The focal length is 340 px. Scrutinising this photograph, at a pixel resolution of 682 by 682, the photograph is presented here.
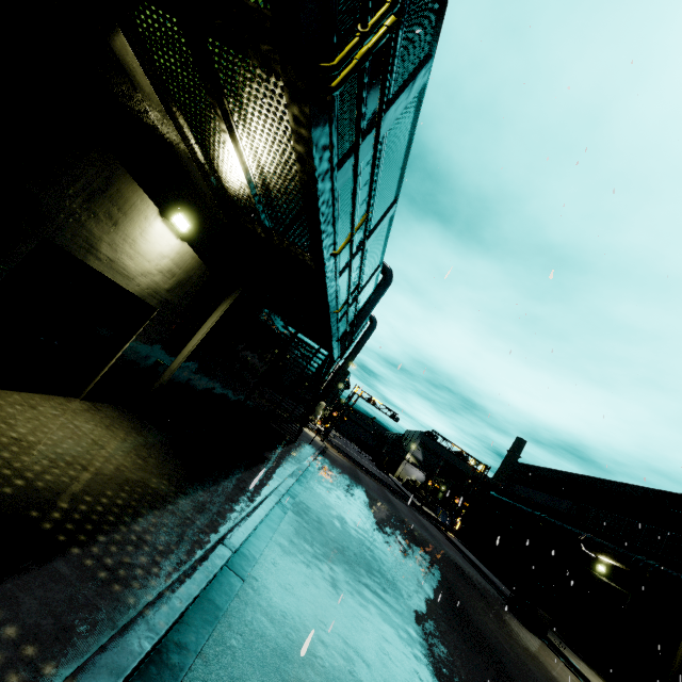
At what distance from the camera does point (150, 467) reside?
21.0ft

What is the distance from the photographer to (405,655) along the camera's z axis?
6.79 meters

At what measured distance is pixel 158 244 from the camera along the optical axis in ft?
21.2

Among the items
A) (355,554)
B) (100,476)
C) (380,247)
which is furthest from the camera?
(380,247)

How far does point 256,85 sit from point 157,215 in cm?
344

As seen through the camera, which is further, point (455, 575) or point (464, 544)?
point (464, 544)

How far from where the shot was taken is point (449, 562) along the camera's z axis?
2145 cm

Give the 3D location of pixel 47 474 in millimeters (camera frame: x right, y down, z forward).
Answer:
(-3773, 1719, 4383)

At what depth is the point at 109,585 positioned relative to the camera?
3.48m

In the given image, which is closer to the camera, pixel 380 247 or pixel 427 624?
pixel 427 624

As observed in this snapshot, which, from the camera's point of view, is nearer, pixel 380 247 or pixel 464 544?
pixel 380 247

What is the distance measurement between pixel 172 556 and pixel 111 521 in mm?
900

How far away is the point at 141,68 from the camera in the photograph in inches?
177

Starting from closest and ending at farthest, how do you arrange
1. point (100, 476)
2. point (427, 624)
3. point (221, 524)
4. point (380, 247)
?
point (100, 476) < point (221, 524) < point (427, 624) < point (380, 247)

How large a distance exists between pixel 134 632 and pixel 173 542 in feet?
5.51

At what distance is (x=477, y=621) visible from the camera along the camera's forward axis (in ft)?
42.0

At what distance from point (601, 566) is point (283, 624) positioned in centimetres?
2653

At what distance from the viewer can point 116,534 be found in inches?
166

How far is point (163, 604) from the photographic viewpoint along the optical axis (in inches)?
144

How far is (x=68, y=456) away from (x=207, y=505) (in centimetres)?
251

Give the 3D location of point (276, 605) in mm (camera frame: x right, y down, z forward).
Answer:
(-1044, 4286, 5520)

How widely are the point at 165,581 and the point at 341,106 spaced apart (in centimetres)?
1074

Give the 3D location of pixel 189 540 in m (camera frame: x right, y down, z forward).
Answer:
(-2.26, 2.97, 5.07)
